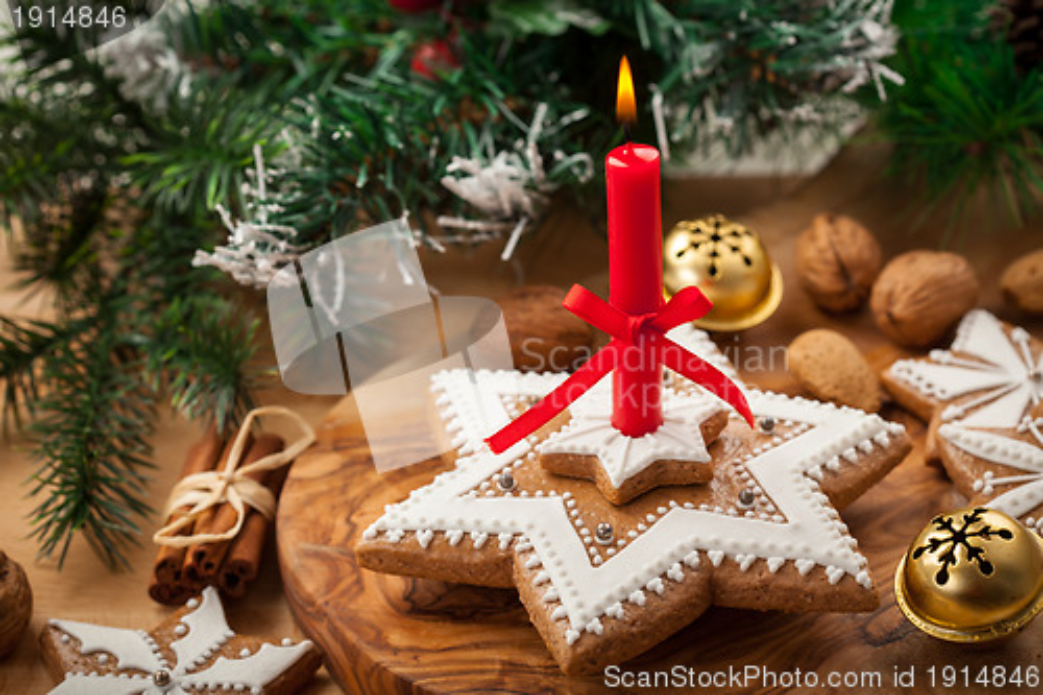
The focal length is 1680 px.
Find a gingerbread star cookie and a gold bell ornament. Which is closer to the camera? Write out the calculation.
Gingerbread star cookie: pixel (653, 533), depth ≈ 54.6 cm
Gold bell ornament: pixel (722, 272), depth ≈ 65.4 cm
Comparison: 54.6 < 65.4
Closer: gingerbread star cookie
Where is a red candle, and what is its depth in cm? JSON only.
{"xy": [635, 268], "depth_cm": 53.5}
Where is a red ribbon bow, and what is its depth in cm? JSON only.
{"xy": [614, 357], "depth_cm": 55.6}
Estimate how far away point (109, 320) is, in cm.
68.2
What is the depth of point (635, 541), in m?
0.544
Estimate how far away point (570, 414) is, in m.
0.587
